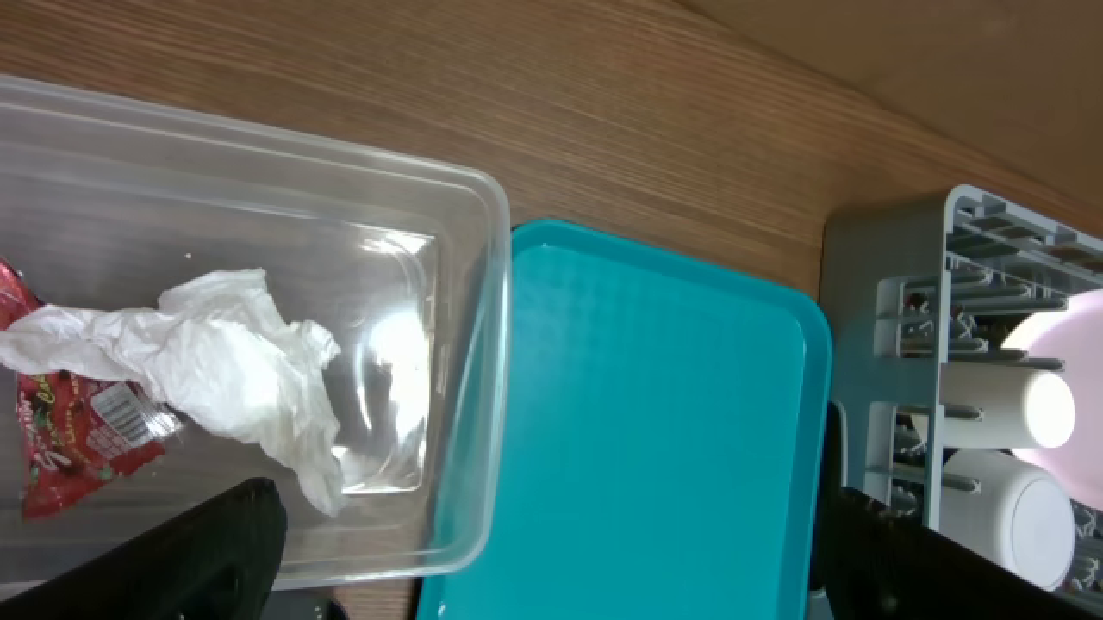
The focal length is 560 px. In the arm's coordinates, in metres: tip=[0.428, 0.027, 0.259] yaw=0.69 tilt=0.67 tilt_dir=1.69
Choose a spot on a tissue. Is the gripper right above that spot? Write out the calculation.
Tissue: pixel (228, 362)
Going straight down, the gripper lands at: (378, 403)
Gap right in the image ~ -0.075 m
Gap up in the image ~ 0.024 m
Image right, in the arm's axes = (cos(yaw), sin(yaw)) = (cos(0.69), sin(0.69)) = (0.771, 0.637)
Image up, in the arm's axes = (-sin(yaw), cos(yaw)) = (-0.637, 0.771)
Move = gap right * image right + gap up * image up = -0.075 * (0.771, 0.637) + 0.024 * (-0.637, 0.771) = (-0.073, -0.029) m
Goal = tip + move = (0.428, 0.027) + (-0.073, -0.029) = (0.355, -0.002) m
Length of the move = sqrt((-0.073)**2 + (-0.029)**2) = 0.079 m
Lined up (within 0.02 m)? 0.079 >= 0.02, so no
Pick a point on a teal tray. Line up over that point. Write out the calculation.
Teal tray: pixel (673, 353)
Going straight down, the gripper lands at: (378, 403)
Gap right in the image ~ 0.211 m
Gap up in the image ~ 0.034 m
Image right, in the arm's axes = (cos(yaw), sin(yaw)) = (cos(0.69), sin(0.69)) = (0.771, 0.637)
Image up, in the arm's axes = (-sin(yaw), cos(yaw)) = (-0.637, 0.771)
Move = gap right * image right + gap up * image up = 0.211 * (0.771, 0.637) + 0.034 * (-0.637, 0.771) = (0.141, 0.161) m
Goal = tip + move = (0.428, 0.027) + (0.141, 0.161) = (0.569, 0.188) m
Length of the move = sqrt(0.141**2 + 0.161**2) = 0.214 m
Already lined up (within 0.02 m)? 0.214 >= 0.02, so no
